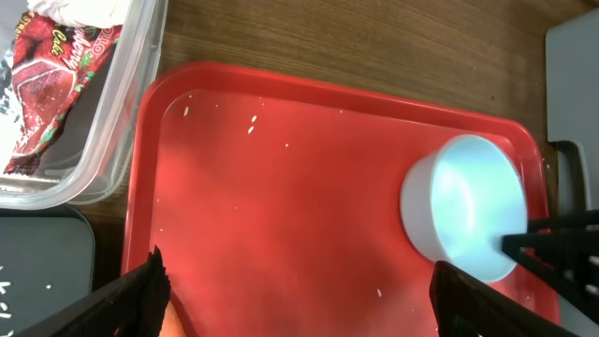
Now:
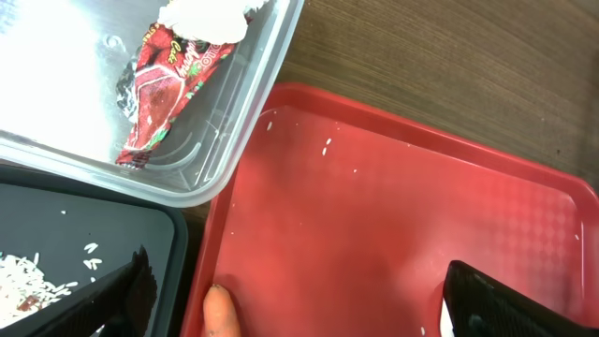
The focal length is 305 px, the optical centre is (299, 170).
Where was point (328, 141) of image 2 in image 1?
[254, 119]
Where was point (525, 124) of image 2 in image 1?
[458, 75]
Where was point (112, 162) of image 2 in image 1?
[2, 173]
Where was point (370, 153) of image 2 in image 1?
[301, 124]
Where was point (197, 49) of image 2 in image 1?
[86, 36]
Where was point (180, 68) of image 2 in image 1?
[68, 60]
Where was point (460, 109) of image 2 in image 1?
[391, 67]
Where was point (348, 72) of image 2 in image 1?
[267, 43]
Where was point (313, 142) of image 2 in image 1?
[236, 122]
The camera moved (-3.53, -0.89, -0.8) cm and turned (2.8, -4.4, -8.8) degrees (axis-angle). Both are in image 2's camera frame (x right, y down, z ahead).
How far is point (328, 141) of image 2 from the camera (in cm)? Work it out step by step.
In image 1: (254, 119)
Lens distortion: small
Corrected for the turn = (254, 119) rotated by (-2.8, 4.4, 8.8) degrees = (285, 130)
Parallax in x = 285 - 328 = -43 px
Pixels from centre = 285 - 299 = -14 px
Depth = (focal length * move right - pixels from centre * move ahead) / parallax = (305 * (-3.53) - (-14) * (-0.8)) / (-43) = (-1076.65 - 11.2) / (-43) = -1087.85 / (-43) = 25.3 cm
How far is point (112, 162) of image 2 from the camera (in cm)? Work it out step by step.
In image 1: (2, 173)
Lens distortion: small
Corrected for the turn = (2, 173) rotated by (-2.8, 4.4, 8.8) degrees = (47, 146)
Parallax in x = 47 - 112 = -65 px
Pixels from centre = 47 - 299 = -252 px
Depth = (focal length * move right - pixels from centre * move ahead) / parallax = (305 * (-3.53) - (-252) * (-0.8)) / (-65) = (-1076.65 - 201.6) / (-65) = -1278.25 / (-65) = 19.7 cm
